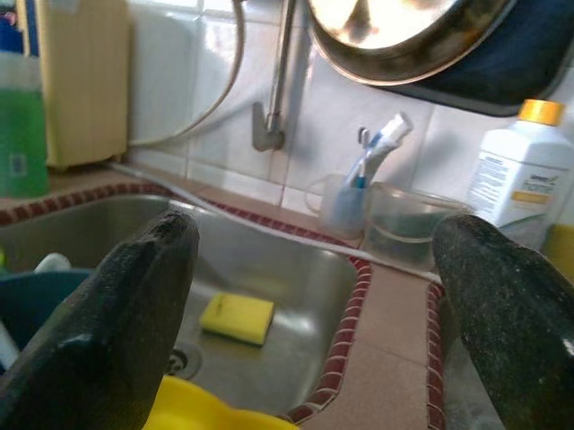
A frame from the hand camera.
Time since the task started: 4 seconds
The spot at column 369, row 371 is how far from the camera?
That's 284mm.
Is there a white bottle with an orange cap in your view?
Yes, there is a white bottle with an orange cap on the right.
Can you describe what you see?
I see a kitchen counter with a metal sink, some bottles and cups around it, and a pan hanging on a white tiled wall.
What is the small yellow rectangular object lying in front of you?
A sponge
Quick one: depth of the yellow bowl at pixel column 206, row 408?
Roughly 133mm.
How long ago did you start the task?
I started the task 4 seconds ago.
